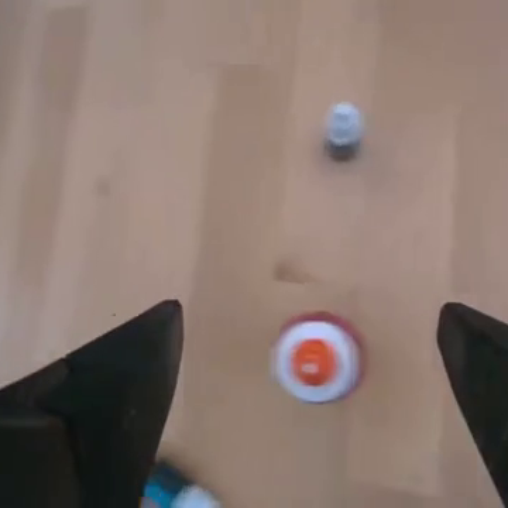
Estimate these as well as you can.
Prompt: Tell me if the tiny white-capped vial would slide into a 4 cm opening without touching the sides. (yes/no)
Response: Yes.

Prompt: checking depth order, the red bottle or the tiny white-capped vial nearer the camera? Reply in plain English.
Response: Looking at the red bottle and the tiny white-capped vial, the camera sits closer to the red bottle.

